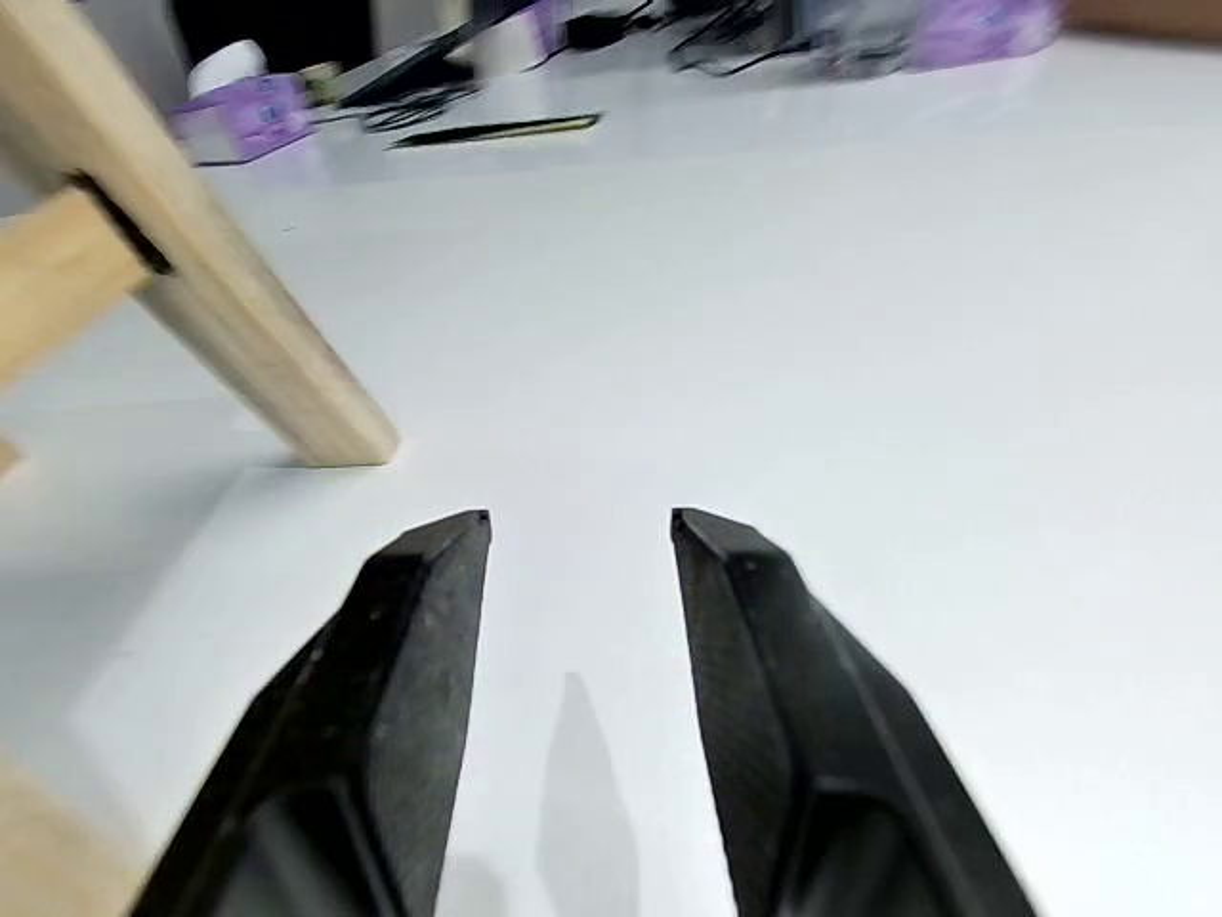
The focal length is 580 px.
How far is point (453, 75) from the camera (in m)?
0.792
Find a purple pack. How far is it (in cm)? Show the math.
Position in the image: (961, 33)
Edges: (915, 34), (1054, 34)
Apparent size = 1054 - 915 = 139 px
Real size ≈ 12.3 cm
Distance from the camera = focal length × real size / apparent size = 580 × 12.3 / 139 = 51.3 cm
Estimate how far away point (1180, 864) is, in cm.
10.9
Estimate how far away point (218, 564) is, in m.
0.209
